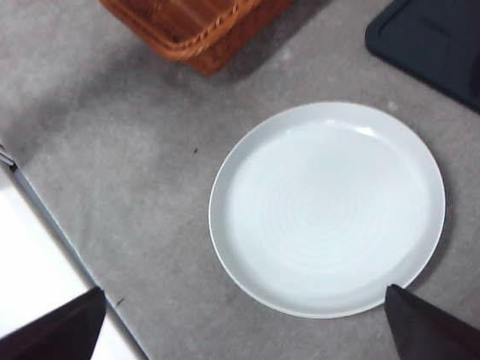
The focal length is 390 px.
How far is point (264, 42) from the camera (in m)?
0.422
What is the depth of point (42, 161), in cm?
44.5
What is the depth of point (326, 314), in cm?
28.0
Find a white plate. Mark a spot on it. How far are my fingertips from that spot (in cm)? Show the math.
Where the fingertips would meet: pixel (248, 298), depth ~ 12.3 cm
White plate: pixel (325, 207), depth ~ 32.3 cm
Forward = object depth - fingertip depth = 32.3 - 12.3 = 20.0 cm
Right of the fingertips ~ 6.5 cm
Down from the fingertips ~ -2.8 cm
Total distance = sqrt(forward**2 + right**2 + down**2) = sqrt(20.0**2 + 6.5**2 + (-2.8)**2) = 21.2 cm
